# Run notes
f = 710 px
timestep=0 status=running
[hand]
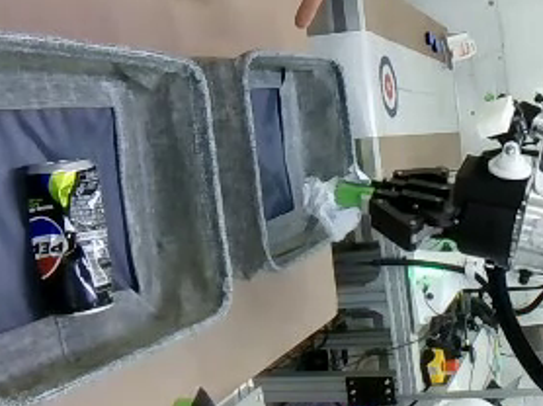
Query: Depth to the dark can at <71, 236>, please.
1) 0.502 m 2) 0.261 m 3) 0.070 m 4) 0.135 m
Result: 1) 0.502 m
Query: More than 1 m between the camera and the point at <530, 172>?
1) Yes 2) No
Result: 2) No
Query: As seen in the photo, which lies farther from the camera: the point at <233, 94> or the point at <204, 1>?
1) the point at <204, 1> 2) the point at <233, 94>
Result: 1) the point at <204, 1>
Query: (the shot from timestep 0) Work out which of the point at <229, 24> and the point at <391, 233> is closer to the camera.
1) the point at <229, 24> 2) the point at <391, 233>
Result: 2) the point at <391, 233>
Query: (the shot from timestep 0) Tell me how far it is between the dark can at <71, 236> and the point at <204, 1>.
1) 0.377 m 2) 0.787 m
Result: 1) 0.377 m
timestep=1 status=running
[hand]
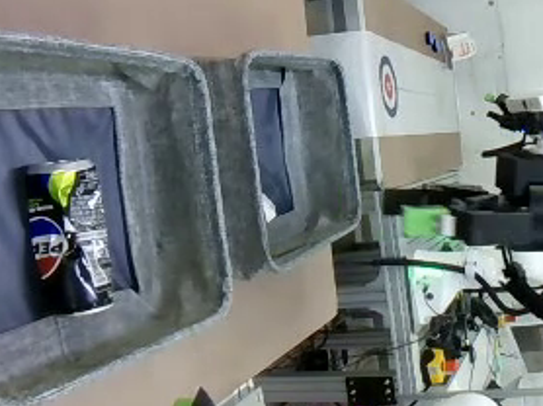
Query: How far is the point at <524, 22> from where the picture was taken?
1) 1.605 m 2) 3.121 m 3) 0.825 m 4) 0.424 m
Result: 2) 3.121 m
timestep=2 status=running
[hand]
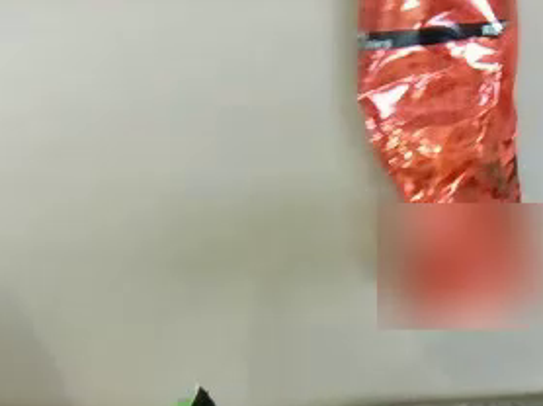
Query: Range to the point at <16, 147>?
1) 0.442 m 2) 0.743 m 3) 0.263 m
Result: 3) 0.263 m
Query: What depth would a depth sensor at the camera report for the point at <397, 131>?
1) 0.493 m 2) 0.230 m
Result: 2) 0.230 m
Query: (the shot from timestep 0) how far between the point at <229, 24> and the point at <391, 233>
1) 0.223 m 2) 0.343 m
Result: 2) 0.343 m
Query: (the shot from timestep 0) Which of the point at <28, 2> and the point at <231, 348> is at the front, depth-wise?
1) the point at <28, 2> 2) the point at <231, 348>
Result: 1) the point at <28, 2>
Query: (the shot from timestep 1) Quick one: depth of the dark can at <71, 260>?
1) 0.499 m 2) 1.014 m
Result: 1) 0.499 m
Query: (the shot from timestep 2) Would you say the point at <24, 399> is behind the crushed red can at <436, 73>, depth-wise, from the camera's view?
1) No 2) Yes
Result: 2) Yes
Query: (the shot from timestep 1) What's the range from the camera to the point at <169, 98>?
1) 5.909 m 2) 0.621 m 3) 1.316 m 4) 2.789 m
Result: 2) 0.621 m
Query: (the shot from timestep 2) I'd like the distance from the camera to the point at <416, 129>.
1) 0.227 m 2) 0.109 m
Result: 1) 0.227 m
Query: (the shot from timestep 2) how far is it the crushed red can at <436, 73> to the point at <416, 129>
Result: 0.020 m
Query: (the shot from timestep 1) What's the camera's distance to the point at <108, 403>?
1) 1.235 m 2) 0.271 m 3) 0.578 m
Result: 3) 0.578 m
